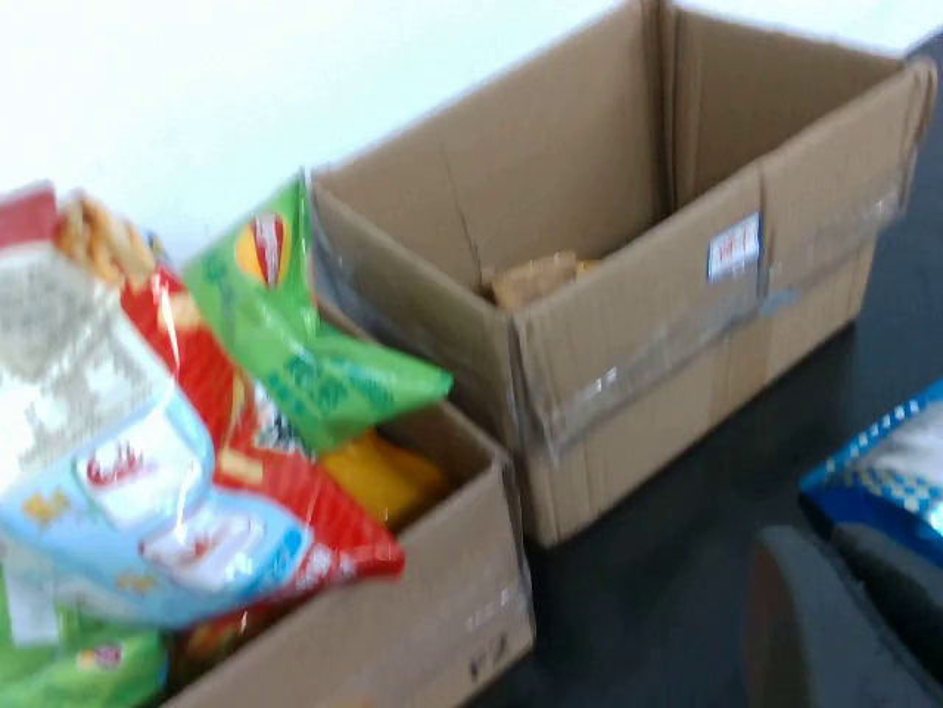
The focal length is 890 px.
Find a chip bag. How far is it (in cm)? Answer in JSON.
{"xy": [335, 384], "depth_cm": 37.2}
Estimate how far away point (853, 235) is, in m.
0.519
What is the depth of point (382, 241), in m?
0.444
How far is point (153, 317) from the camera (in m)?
0.298
